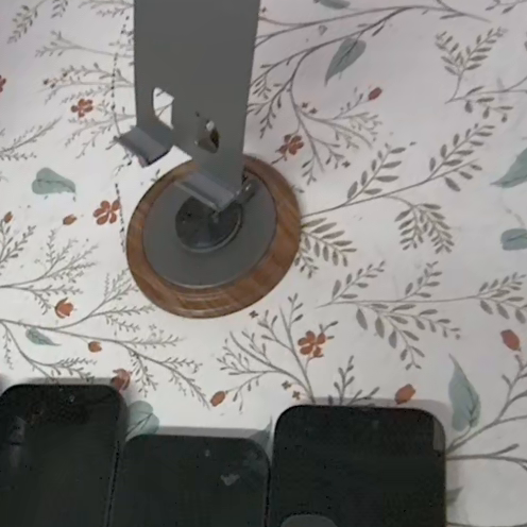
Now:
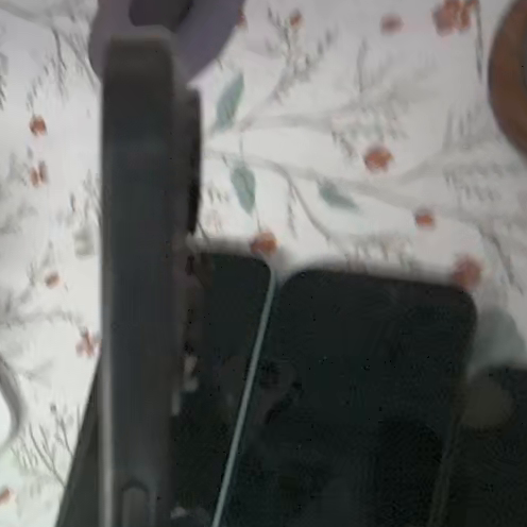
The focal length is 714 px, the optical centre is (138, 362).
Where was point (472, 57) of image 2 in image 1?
[118, 240]
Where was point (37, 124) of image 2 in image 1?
out of view
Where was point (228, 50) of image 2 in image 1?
out of view
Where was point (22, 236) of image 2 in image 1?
out of view
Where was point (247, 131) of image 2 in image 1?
out of view
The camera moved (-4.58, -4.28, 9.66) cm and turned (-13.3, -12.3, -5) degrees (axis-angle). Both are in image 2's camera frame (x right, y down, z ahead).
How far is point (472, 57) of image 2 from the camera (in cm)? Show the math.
Same point in image 1: (118, 240)
Lens distortion: small, but non-square pixels can throw off triangulation
Estimated depth ≈ 27.1 cm
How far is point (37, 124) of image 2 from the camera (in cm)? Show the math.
Same point in image 1: out of view, so can't triangulate
Estimated depth ≈ 36.8 cm
